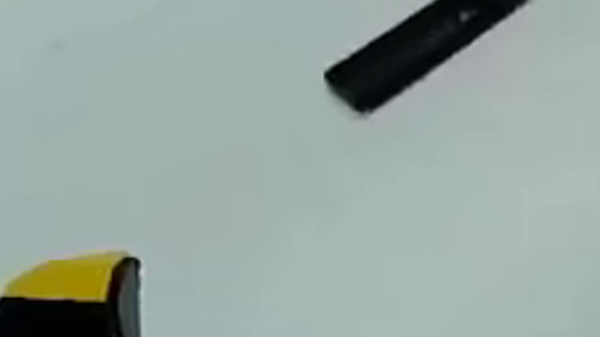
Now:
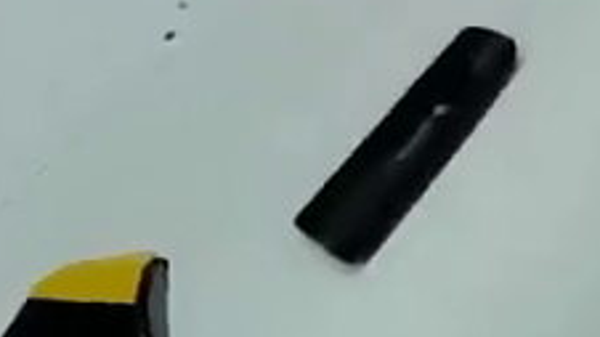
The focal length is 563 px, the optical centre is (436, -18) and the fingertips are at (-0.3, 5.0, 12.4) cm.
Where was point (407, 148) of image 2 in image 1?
[428, 37]
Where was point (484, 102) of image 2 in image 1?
[496, 17]
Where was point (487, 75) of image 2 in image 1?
[503, 0]
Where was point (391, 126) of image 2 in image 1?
[419, 20]
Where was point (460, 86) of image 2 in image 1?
[480, 3]
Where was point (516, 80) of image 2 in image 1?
[526, 8]
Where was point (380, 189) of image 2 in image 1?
[400, 63]
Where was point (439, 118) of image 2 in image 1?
[459, 21]
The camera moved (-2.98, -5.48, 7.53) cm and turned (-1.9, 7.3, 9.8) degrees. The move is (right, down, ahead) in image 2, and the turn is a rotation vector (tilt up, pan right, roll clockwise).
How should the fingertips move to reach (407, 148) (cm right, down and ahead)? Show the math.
In image 1: (428, 37)
Lens distortion: small
Corrected for the turn = (428, 37) rotated by (1.9, -7.3, -9.8) degrees = (364, 25)
Parallax in y = 25 - 148 = -123 px
Pixels from centre = 25 - (-18) = 43 px
Depth = (focal length * move down - pixels from centre * move ahead) / parallax = (563 * (-5.48) - 43 * 7.53) / (-123) = (-3085.24 - 323.79) / (-123) = -3409.03 / (-123) = 27.7 cm
Right of the camera: about -1.5 cm
Down from the camera: about 8.4 cm
From the fingertips = (right, down, depth) - fingertips = (-1.5, 8.4, 27.7) - (-0.3, 5.0, 12.4) = (-1.2, 3.4, 15.3) cm
Between the fingers? no
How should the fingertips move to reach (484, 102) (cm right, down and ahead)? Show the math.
In image 1: (496, 17)
Lens distortion: small
Corrected for the turn = (496, 17) rotated by (1.9, -7.3, -9.8) degrees = (428, -6)
Parallax in y = -6 - 102 = -108 px
Pixels from centre = -6 - (-18) = 12 px
Depth = (focal length * move down - pixels from centre * move ahead) / parallax = (563 * (-5.48) - 12 * 7.53) / (-108) = (-3085.24 - 90.36) / (-108) = -3175.6 / (-108) = 29.4 cm
Right of the camera: about 2.6 cm
Down from the camera: about 6.4 cm
From the fingertips = (right, down, depth) - fingertips = (2.6, 6.4, 29.4) - (-0.3, 5.0, 12.4) = (2.9, 1.4, 17.0) cm
Between the fingers? no
